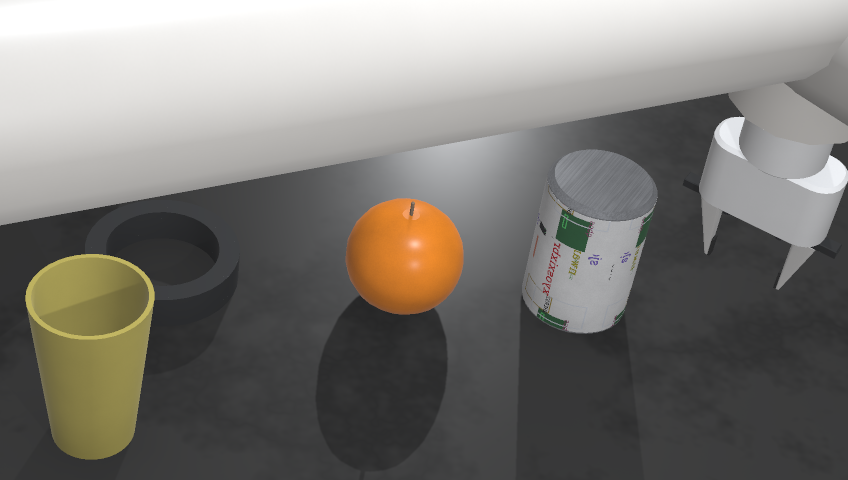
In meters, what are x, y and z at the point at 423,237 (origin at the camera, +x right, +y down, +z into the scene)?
(0.000, -0.002, 0.987)

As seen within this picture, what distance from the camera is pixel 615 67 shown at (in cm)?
59.3

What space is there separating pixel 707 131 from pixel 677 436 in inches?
13.99

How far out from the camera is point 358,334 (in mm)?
1011

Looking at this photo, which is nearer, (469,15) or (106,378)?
(469,15)

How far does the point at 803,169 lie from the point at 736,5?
214mm

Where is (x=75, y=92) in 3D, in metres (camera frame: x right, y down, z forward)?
(-0.098, -0.041, 0.421)

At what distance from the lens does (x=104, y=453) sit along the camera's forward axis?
899 mm

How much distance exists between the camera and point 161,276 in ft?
3.378

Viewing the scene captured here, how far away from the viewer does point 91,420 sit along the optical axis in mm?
873

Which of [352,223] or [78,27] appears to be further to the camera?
[352,223]

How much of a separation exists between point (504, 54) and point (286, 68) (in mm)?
102

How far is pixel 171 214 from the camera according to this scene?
3.432 ft

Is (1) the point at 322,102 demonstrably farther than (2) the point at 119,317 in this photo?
No

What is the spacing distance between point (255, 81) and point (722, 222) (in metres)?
0.747

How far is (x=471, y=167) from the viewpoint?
1.169 metres

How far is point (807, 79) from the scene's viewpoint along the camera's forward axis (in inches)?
29.27
